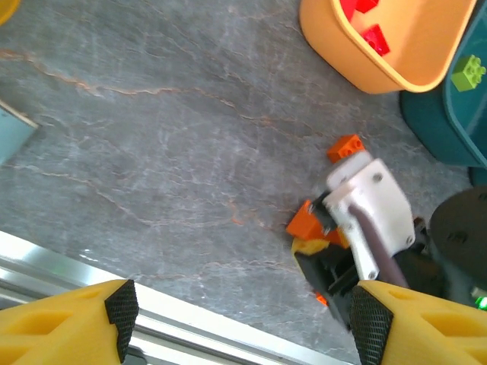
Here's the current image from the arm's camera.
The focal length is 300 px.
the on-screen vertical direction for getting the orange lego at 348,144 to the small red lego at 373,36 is up
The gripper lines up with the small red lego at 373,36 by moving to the right.
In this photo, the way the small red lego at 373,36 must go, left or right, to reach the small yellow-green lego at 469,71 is right.
